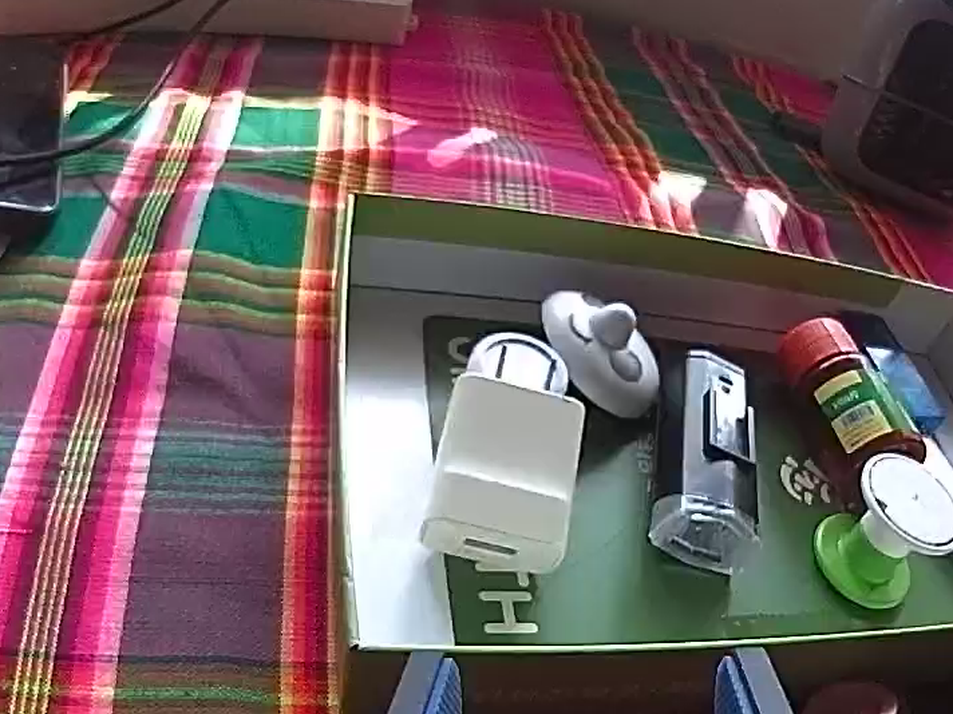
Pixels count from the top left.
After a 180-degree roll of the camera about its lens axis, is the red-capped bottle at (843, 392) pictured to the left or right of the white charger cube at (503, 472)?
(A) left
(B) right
(A) left
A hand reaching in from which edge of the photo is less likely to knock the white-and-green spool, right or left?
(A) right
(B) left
(B) left
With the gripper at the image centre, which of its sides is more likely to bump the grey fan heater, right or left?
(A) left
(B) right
(B) right
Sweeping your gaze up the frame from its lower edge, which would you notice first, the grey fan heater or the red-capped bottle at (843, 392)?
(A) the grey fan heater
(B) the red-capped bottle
(B) the red-capped bottle
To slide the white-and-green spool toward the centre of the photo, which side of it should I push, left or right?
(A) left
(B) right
(B) right
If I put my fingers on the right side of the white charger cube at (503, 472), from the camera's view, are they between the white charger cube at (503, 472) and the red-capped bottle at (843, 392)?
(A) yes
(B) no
(A) yes
